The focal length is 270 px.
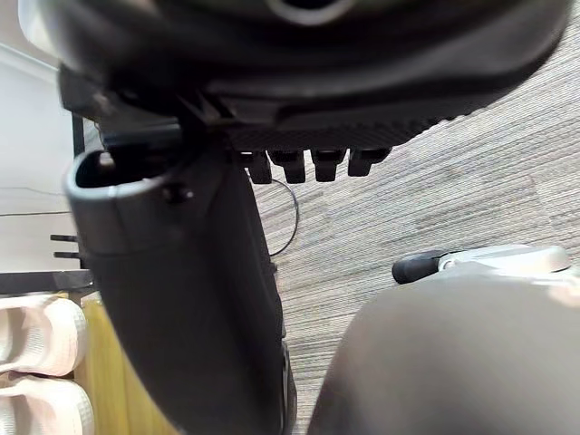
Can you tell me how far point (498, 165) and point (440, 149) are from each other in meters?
0.106

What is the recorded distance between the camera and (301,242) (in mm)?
706

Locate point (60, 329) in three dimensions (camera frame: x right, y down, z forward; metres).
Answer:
(-0.259, 0.121, 0.301)

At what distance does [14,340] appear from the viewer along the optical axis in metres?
0.347

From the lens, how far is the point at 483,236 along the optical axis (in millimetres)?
516

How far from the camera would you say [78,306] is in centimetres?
32.5

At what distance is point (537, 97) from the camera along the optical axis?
0.498 metres

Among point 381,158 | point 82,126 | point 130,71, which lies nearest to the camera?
point 130,71

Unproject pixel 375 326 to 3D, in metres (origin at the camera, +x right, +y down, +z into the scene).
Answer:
(0.035, 0.046, 0.119)

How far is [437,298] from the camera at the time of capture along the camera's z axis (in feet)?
0.396

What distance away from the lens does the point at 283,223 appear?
0.736 metres

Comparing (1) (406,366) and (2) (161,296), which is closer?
(2) (161,296)

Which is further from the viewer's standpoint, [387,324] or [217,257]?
[387,324]

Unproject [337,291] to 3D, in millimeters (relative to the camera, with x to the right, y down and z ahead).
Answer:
(99, 167, 642)

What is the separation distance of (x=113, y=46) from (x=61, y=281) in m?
0.392

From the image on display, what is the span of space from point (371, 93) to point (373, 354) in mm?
98

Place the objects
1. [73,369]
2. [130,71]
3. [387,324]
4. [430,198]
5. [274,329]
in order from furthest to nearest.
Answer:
[430,198] > [73,369] > [387,324] > [274,329] > [130,71]

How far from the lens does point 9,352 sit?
344 millimetres

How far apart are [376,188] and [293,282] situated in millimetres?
311

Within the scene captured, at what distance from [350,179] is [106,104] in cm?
63.8

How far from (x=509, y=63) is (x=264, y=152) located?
0.060m

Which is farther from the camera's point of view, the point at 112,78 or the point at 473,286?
the point at 473,286

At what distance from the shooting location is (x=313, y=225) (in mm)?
695
